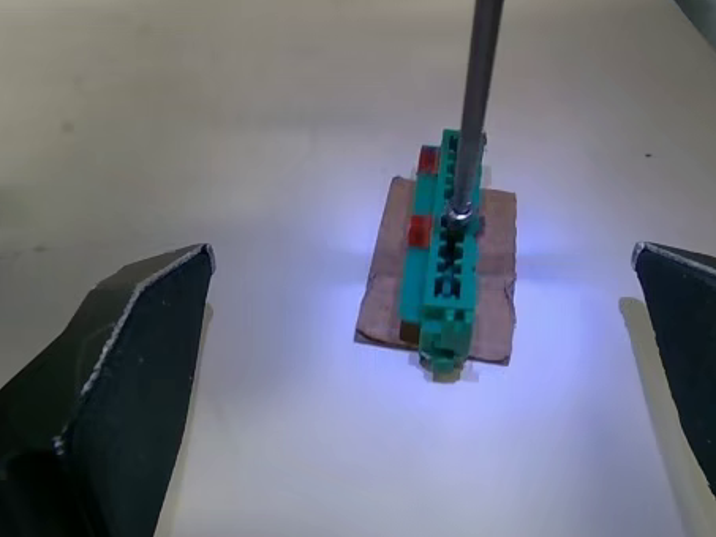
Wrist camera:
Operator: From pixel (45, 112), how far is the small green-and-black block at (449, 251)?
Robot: 111 millimeters
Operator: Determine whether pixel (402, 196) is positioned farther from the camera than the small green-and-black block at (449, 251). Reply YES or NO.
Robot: YES
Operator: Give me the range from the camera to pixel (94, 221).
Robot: 129 millimeters
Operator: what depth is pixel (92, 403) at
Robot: 63 millimeters
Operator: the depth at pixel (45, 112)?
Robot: 151 millimeters
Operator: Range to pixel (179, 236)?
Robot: 125 millimeters
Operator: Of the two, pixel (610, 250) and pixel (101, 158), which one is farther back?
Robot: Pixel (101, 158)
